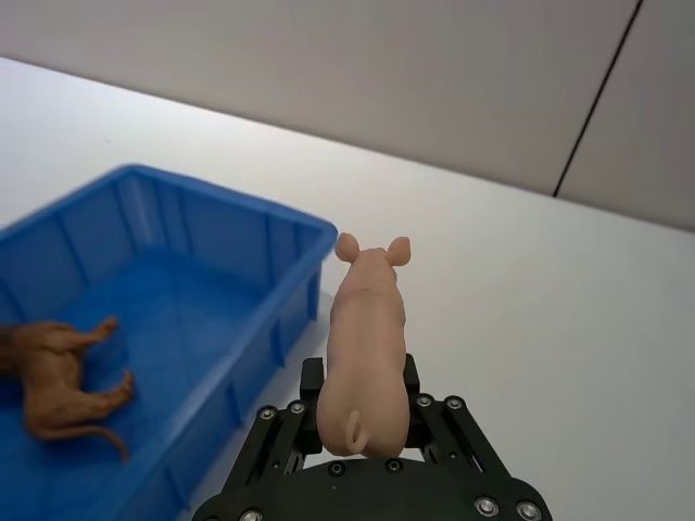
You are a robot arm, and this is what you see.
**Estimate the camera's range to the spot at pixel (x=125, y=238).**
33.0 cm

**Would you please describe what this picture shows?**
A black gripper holds a pink toy pig above a white surface, next to a blue plastic bin with a brown toy animal lying inside it.

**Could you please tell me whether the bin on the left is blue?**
Yes, the bin on the left is blue.

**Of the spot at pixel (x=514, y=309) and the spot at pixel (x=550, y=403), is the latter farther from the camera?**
nope

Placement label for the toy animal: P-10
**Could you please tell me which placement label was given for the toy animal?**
The placement label given for the toy animal is P-10.

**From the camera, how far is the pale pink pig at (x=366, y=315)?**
15.2 cm

